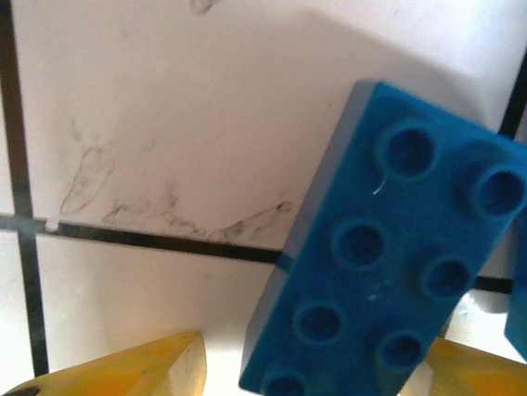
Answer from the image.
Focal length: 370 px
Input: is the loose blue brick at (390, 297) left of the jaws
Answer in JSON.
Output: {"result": false}
